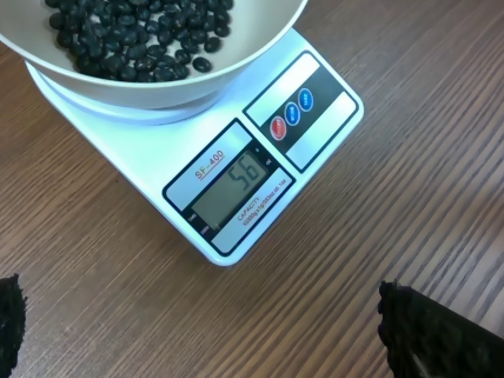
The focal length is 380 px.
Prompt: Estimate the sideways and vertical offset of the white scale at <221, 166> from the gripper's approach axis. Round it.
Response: right 1 cm; down 3 cm

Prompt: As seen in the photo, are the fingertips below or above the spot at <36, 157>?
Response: below

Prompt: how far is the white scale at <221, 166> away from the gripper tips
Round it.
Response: 14 cm

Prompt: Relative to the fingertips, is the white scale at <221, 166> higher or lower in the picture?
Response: higher

